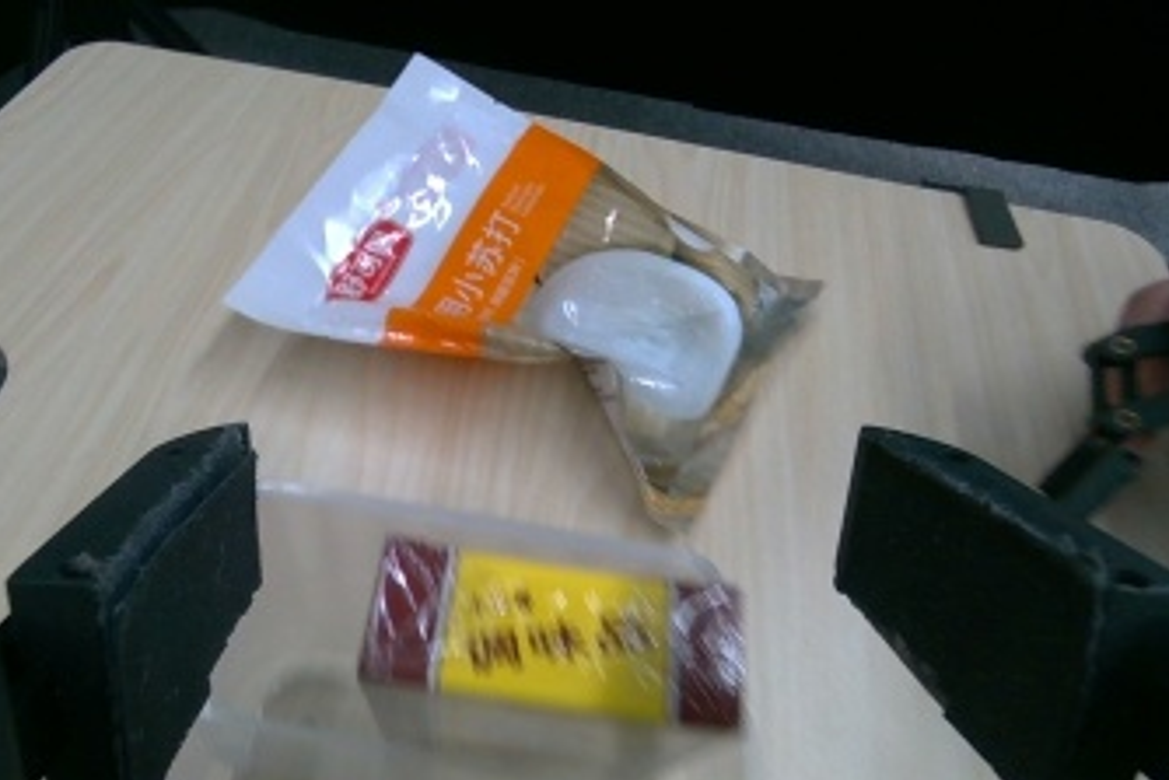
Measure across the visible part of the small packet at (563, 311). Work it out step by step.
True size ≈ 19.7 cm
Opposite edges: (321, 179), (745, 410)
Size in the image = √((745 − 321)² + (410 − 179)²) = 483 px
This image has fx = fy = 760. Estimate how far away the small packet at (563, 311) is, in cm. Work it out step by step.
Distance = focal length × true size / size in the image = 760 × 19.7 / 483 = 31.0 cm
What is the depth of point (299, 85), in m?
0.426
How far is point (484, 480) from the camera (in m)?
0.283
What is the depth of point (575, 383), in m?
0.312
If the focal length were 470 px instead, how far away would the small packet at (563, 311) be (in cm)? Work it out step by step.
Distance = focal length × true size / size in the image = 470 × 19.7 / 483 = 19.2 cm
